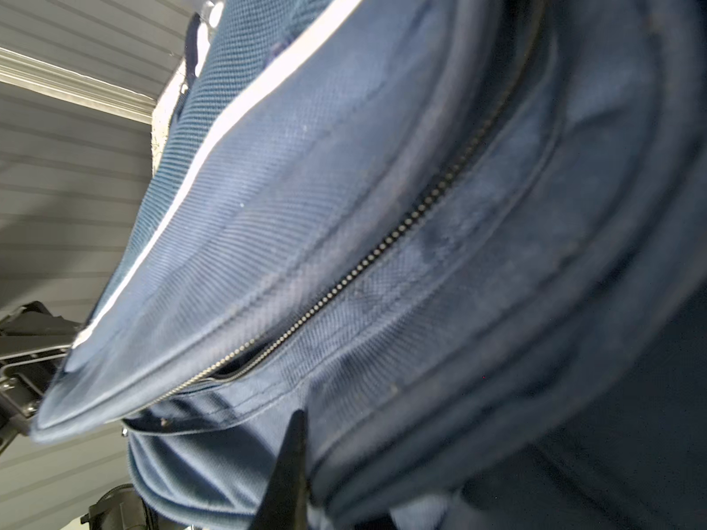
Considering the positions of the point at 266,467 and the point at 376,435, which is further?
the point at 266,467

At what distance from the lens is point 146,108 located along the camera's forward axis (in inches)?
27.80

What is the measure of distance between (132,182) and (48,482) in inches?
24.91

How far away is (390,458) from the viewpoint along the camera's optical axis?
79 millimetres

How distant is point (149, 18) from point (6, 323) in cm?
56.0

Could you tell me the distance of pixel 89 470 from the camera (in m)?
0.612

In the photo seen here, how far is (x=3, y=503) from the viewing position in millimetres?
512

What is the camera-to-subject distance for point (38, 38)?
49.5cm

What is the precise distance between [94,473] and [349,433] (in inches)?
34.68

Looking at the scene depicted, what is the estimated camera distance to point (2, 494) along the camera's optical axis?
0.513 meters

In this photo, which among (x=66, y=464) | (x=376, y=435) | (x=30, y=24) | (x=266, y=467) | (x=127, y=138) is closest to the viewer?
(x=376, y=435)

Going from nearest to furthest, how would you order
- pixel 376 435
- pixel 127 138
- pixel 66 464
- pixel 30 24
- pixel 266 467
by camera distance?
pixel 376 435 < pixel 266 467 < pixel 30 24 < pixel 66 464 < pixel 127 138

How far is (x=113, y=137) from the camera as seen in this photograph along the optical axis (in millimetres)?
667

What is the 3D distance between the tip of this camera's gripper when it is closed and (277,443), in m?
0.022

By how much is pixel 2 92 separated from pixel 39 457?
696 mm

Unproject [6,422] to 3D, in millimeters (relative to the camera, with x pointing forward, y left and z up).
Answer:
(177, 229, -97)

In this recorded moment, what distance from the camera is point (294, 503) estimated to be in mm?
62

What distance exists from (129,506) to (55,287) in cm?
45.2

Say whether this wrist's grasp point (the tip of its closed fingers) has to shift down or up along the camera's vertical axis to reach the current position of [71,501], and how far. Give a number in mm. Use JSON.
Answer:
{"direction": "down", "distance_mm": 424}

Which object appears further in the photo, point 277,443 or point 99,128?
point 99,128

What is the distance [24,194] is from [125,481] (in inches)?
25.11

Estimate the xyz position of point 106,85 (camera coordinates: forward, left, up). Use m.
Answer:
(0.633, 0.578, 0.392)

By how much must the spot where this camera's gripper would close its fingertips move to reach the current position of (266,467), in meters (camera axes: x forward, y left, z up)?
(0.009, 0.021, -0.018)

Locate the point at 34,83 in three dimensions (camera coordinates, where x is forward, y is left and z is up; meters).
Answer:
(0.555, 0.673, 0.359)

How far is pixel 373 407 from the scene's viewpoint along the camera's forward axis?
0.085 meters
